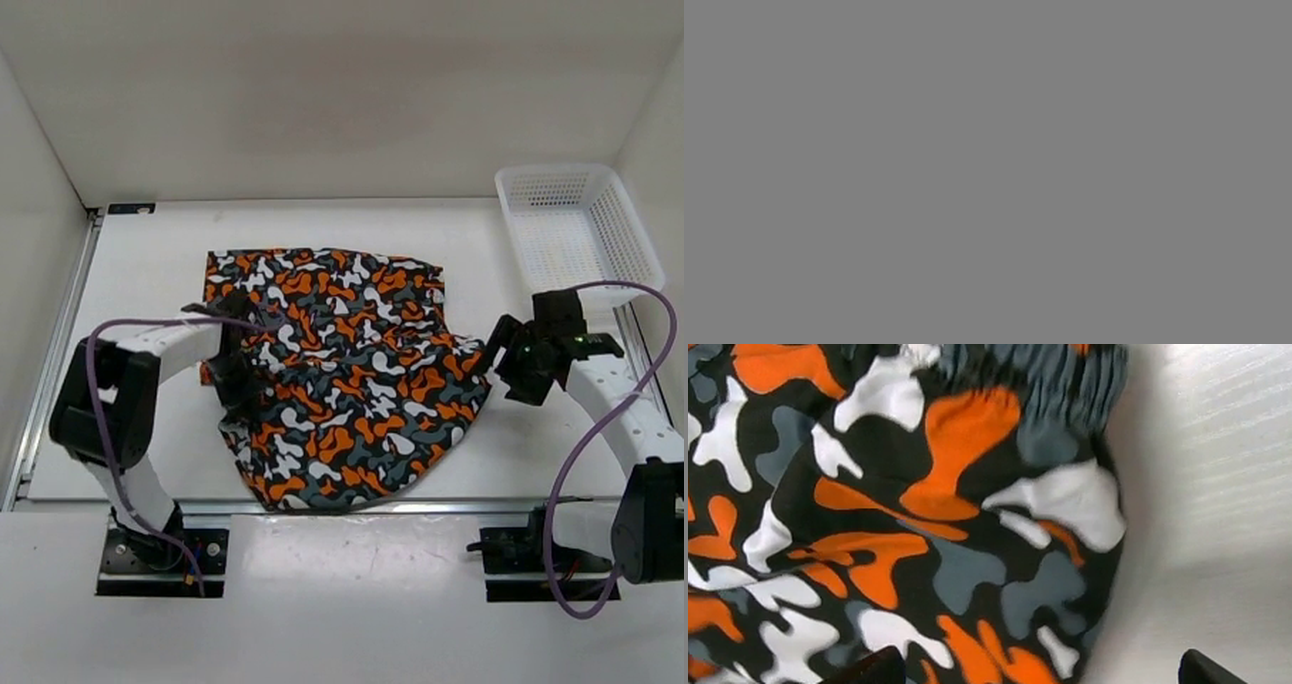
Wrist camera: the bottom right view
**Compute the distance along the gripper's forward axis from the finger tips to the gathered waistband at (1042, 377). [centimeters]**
About 6.3 cm.

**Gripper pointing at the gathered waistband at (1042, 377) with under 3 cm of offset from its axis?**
no

